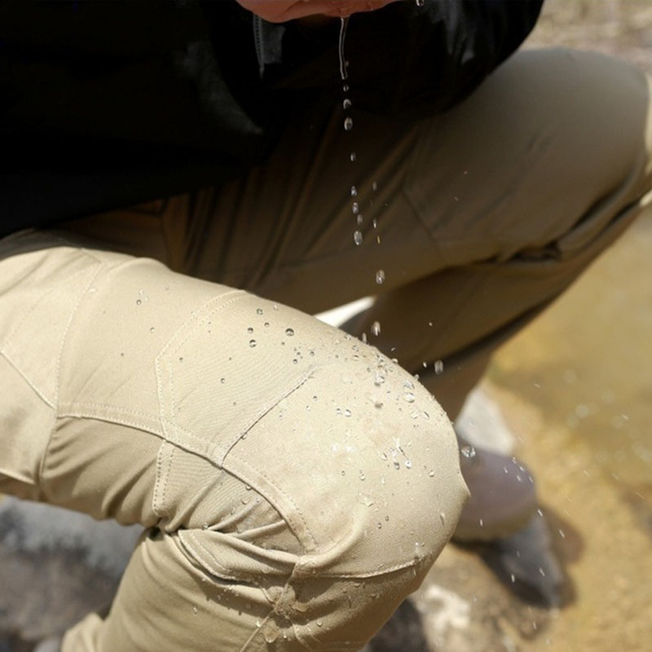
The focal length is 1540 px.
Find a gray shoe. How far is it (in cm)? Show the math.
Location: (494, 495)
Opposite edges: (490, 451), (496, 538)
Size in the image = √((496 − 490)² + (538 − 451)²) = 87 px
Actual size ≈ 9.5 cm
Depth = focal length × actual size ÷ size in the image = 1540 × 9.5 ÷ 87 = 168.2 cm
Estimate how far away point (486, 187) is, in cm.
140.2
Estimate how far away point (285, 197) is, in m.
1.363
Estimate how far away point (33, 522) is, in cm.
160.8
